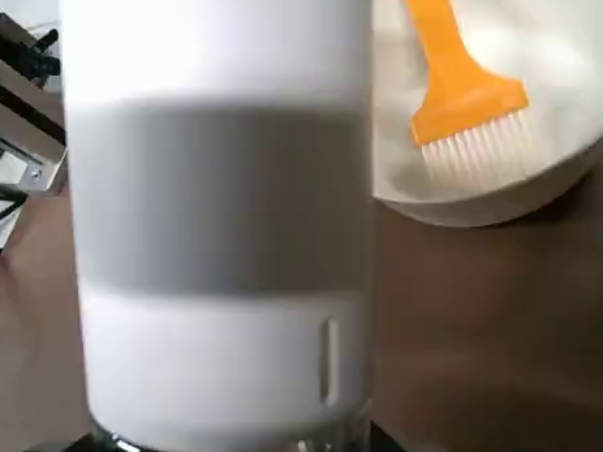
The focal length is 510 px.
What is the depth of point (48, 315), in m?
0.304
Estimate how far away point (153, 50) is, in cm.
7.6
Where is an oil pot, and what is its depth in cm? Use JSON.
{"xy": [218, 232], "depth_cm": 8.0}
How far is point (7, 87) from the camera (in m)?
0.316
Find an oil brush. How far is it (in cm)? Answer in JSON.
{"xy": [453, 51], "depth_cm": 19.1}
